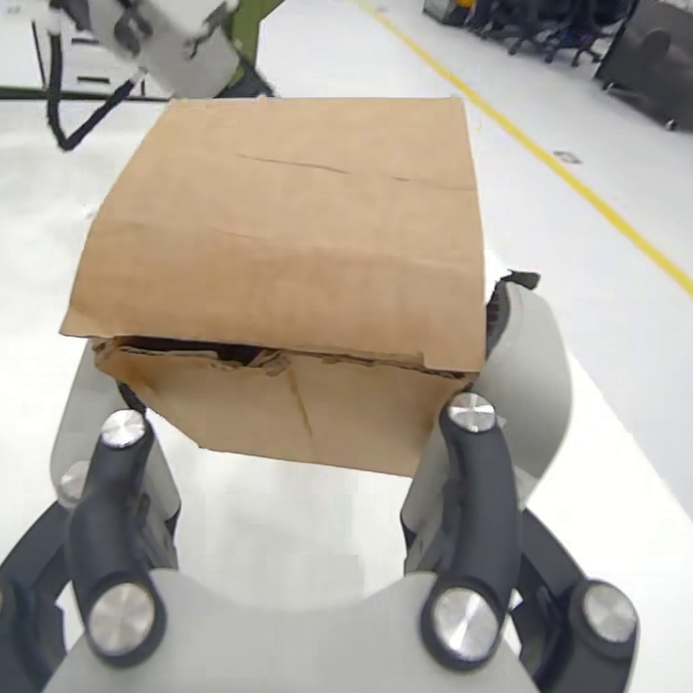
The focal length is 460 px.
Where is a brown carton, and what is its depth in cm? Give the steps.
Position in the image: (283, 264)
Opposite edges: (73, 287), (483, 287)
Size in pixels = 483 - 73 = 410 px
Actual size ≈ 7.5 cm
Distance = focal length · actual size / size in pixels = 460 · 7.5 / 410 = 8.4 cm
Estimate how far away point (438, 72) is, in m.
2.918
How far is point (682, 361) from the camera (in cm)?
125.4
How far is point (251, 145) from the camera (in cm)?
10.5
